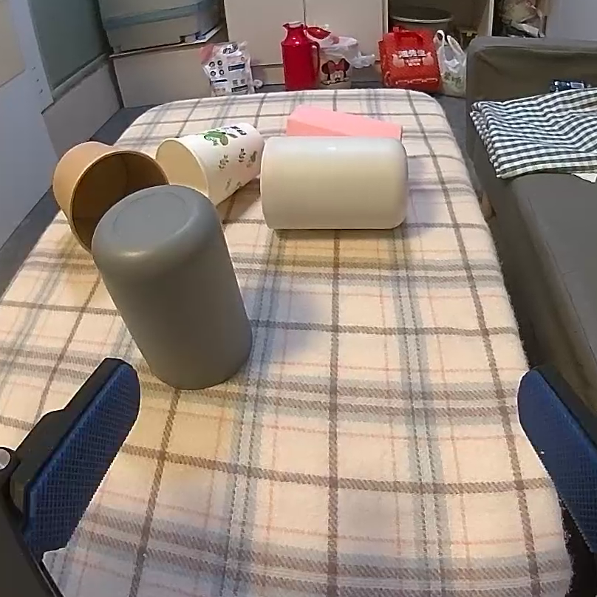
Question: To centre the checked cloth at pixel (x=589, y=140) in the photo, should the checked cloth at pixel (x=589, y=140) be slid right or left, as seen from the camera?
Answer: left

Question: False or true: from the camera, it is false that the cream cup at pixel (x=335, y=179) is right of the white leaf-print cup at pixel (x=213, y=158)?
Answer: false

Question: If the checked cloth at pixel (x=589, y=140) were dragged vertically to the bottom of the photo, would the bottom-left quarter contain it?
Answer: no

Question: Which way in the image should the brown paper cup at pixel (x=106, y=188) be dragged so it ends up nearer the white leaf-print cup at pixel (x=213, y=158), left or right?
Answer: right

